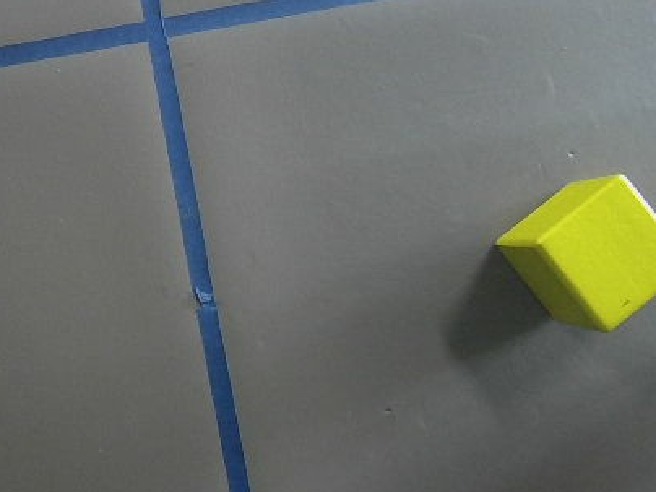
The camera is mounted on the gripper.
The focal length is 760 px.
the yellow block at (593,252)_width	6.2 cm
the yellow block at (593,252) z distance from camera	31.8 cm
